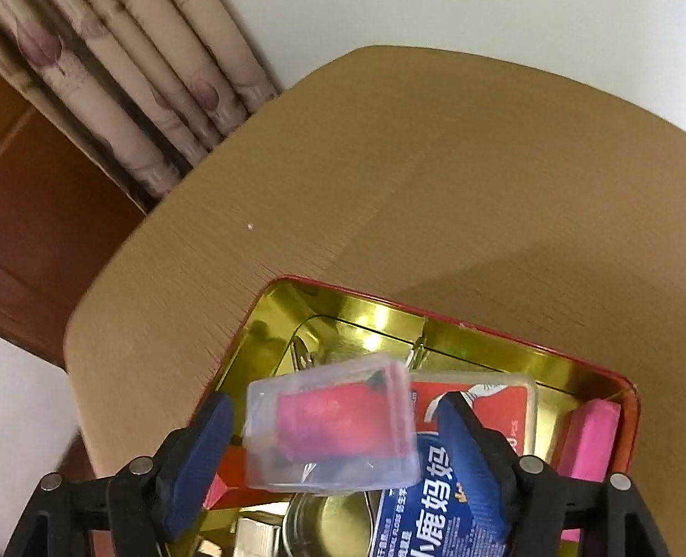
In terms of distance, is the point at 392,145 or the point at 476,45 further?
the point at 476,45

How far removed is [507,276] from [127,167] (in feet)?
2.258

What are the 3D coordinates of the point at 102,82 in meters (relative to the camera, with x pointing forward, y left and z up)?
(0.429, 0.425, 0.366)

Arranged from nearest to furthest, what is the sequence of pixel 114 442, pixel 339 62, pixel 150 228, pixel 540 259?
pixel 540 259 → pixel 114 442 → pixel 150 228 → pixel 339 62

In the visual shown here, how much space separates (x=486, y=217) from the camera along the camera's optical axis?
197 mm

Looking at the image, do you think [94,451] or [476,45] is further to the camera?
[476,45]

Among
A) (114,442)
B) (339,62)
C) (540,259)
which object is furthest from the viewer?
(339,62)

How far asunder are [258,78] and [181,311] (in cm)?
59.1

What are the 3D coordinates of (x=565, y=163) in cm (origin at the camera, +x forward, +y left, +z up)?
(20.0, -15.8, 8.6)

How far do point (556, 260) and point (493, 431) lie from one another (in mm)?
129

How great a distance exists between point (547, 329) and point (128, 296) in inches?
12.87

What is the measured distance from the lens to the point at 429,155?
0.792 feet

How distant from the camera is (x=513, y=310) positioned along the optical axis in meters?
0.163

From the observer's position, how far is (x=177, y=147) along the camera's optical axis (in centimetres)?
62.1

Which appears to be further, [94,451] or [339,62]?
[339,62]

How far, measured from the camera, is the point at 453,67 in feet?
1.027

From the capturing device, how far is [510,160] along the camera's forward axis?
215mm

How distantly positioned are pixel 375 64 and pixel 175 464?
43.5 centimetres

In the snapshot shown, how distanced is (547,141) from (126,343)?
1.227 ft

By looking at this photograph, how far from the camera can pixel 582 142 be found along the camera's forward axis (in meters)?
0.205

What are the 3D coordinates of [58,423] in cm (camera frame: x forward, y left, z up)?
(81.3, 99.9, -48.1)

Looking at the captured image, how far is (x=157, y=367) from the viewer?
218mm

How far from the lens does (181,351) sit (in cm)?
21.7
